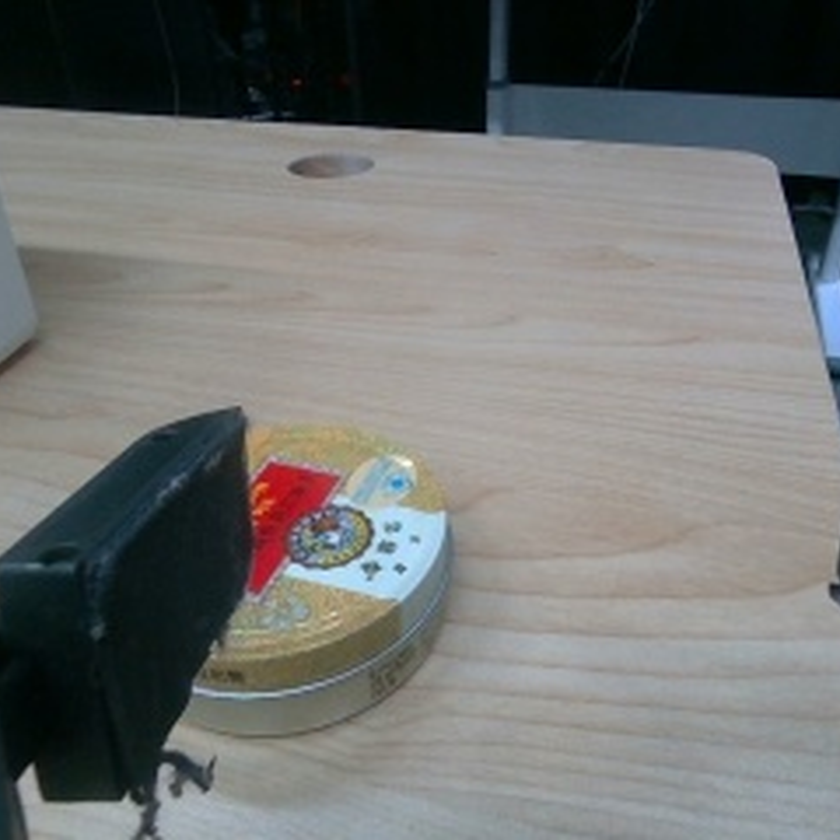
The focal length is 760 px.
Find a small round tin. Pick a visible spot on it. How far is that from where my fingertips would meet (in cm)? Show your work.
Where the fingertips would meet: at (531, 463), depth ≈ 11.2 cm
Small round tin: at (334, 621), depth ≈ 13.8 cm
Forward = object depth - fingertip depth = 13.8 - 11.2 = 2.6 cm
Right of the fingertips ≈ -3.4 cm
Down from the fingertips ≈ 3.0 cm
Straight-line distance = sqrt(forward^2 + right^2 + down^2) = sqrt(2.6^2 + (-3.4)^2 + 3.0^2) = 5.2 cm
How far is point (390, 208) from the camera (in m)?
0.382
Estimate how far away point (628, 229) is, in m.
0.357
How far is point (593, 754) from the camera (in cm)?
14.0
